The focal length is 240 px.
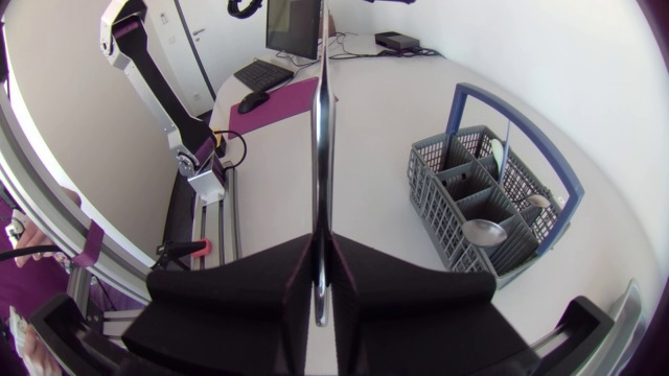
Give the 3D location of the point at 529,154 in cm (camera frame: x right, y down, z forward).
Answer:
(47.9, -5.2, 40.3)

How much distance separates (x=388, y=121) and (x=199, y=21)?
8.075 ft

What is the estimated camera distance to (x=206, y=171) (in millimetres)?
408

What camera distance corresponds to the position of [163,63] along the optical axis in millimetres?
1939

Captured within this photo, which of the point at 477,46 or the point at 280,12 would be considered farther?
the point at 280,12

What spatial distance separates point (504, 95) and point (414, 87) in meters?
0.32

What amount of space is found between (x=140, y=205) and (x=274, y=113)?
1350 millimetres

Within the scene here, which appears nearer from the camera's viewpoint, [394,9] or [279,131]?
[279,131]

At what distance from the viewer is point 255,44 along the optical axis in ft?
7.22

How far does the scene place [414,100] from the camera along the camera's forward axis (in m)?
0.63

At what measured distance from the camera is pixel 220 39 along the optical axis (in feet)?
6.77

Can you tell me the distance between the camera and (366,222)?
0.38 metres

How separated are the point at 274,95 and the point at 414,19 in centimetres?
77.7

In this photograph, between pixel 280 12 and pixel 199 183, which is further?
pixel 280 12

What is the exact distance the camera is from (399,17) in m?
1.01

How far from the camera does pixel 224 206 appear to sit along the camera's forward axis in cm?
41.7

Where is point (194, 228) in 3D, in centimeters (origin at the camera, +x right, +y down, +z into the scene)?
(-24.5, 9.8, 39.3)

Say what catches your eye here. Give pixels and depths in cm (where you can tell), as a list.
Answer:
- knife (318, 124)
- purple mat (274, 104): 75.4 cm
- white table (387, 89): 70.0 cm
- spoon (483, 230)
- grey basket (428, 187): 29.3 cm
